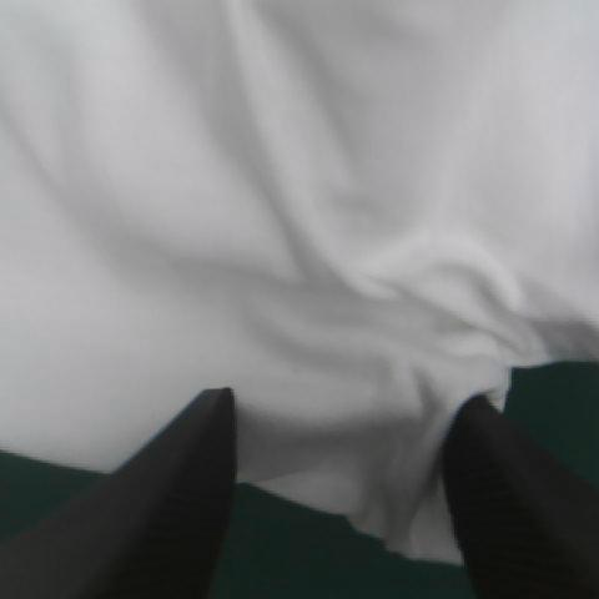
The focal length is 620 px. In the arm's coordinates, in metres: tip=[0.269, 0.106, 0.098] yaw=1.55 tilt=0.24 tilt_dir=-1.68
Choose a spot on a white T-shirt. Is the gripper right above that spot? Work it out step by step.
White T-shirt: at (331, 209)
Going straight down, the gripper lands at: (348, 400)
Error right in the image ≈ -0.003 m
Error up in the image ≈ 0.045 m
Image right, in the arm's axes = (cos(yaw), sin(yaw)) = (cos(1.55), sin(1.55)) = (0.021, 1.000)
Image up, in the arm's axes = (-sin(yaw), cos(yaw)) = (-1.000, 0.021)
Move = error right × image right + error up × image up = -0.003 × (0.021, 1.000) + 0.045 × (-1.000, 0.021) = (-0.045, -0.002) m
New position = tip + move = (0.269, 0.106) + (-0.045, -0.002) = (0.224, 0.104) m
Length of the move = √((-0.045)² + (-0.002)²) = 0.045 m
Lined up (within 0.02 m)? 0.045 ≥ 0.02, so no
